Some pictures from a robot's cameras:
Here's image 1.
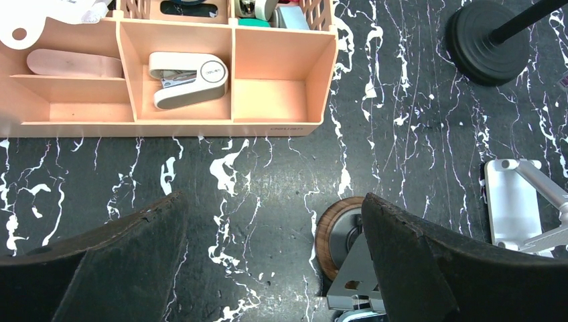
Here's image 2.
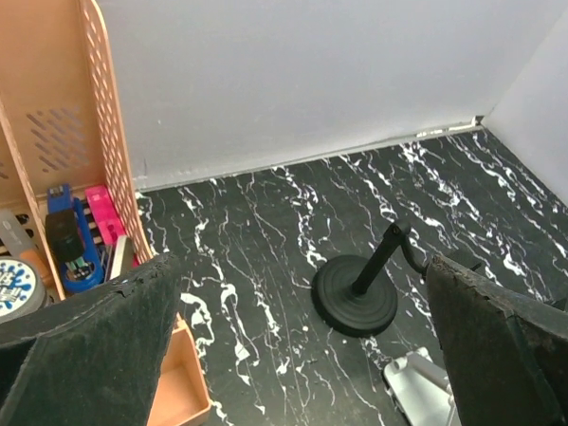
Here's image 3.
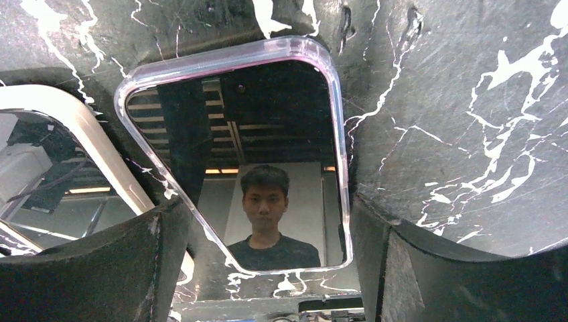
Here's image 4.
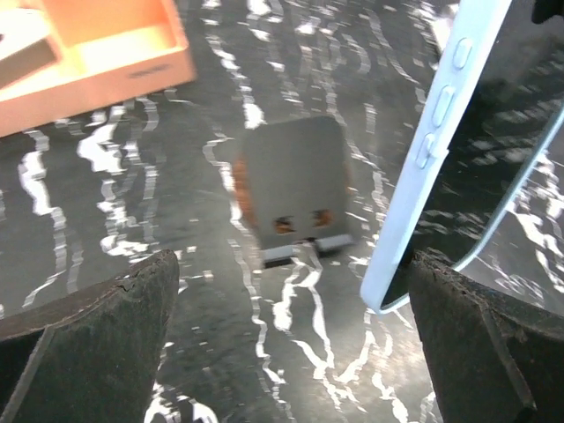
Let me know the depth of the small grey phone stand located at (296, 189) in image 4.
The distance between the lens and the small grey phone stand located at (296, 189) in image 4 is 262 mm.
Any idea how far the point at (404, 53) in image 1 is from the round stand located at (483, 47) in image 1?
distance from the point at (404, 53) in image 1 to the round stand located at (483, 47) in image 1 is roughly 99 mm
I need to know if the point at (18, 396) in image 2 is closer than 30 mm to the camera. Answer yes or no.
no
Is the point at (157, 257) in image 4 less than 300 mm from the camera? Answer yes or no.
yes
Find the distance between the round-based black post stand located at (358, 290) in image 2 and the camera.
Along the camera's viewing axis, the round-based black post stand located at (358, 290) in image 2 is 503 mm out.
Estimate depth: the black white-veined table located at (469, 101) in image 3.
Along the camera's viewing axis, the black white-veined table located at (469, 101) in image 3 is 112 mm out.
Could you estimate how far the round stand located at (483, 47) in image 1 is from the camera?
Seen from the camera, the round stand located at (483, 47) in image 1 lies at a depth of 351 mm.
